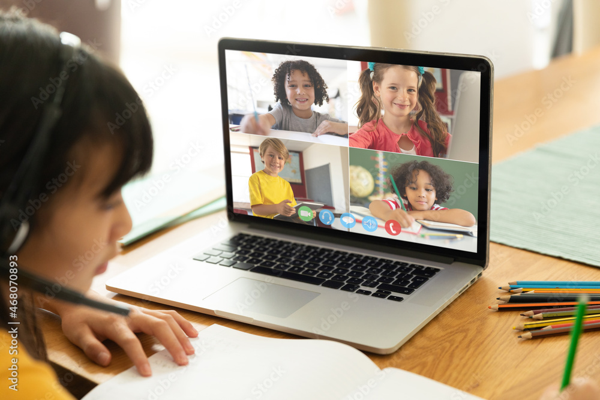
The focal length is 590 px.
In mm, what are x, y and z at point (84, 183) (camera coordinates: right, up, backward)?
(-193, 15, -526)

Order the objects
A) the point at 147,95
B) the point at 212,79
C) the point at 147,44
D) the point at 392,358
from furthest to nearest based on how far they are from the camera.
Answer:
the point at 147,44 > the point at 212,79 > the point at 147,95 > the point at 392,358

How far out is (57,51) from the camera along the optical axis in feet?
1.63

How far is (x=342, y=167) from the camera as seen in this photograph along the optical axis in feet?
2.82

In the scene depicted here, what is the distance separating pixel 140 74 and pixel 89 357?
2.94 meters

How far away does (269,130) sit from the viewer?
0.91 metres

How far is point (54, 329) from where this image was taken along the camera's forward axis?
74 centimetres

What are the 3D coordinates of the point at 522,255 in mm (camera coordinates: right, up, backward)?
(340, -84, -893)

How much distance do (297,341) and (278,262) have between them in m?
0.22

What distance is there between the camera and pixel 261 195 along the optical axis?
0.96 metres

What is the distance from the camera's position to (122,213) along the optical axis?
23.8 inches

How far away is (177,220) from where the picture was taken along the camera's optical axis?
1.07 metres

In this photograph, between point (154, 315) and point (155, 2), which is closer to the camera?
point (154, 315)

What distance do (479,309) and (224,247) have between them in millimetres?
400

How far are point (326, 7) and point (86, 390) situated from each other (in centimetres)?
220

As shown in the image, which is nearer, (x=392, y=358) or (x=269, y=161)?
(x=392, y=358)

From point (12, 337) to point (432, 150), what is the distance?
0.55 metres

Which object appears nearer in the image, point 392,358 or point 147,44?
point 392,358

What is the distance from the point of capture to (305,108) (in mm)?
873

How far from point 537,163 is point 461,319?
25.7 inches

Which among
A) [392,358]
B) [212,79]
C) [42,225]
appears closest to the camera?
[42,225]

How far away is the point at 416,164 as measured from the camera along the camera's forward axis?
80 cm

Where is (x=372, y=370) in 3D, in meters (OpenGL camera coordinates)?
(0.08, -0.18, -0.61)
